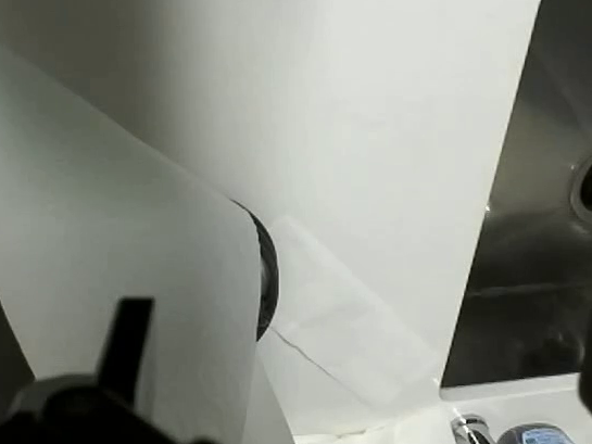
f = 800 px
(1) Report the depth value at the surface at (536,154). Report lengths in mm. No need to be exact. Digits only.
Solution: 879
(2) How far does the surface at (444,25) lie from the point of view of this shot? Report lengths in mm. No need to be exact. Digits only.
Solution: 563
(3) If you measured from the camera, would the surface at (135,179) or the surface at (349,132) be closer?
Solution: surface at (135,179)
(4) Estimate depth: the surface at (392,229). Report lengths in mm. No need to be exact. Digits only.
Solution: 645
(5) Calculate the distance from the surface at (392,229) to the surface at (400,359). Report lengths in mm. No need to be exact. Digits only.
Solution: 145
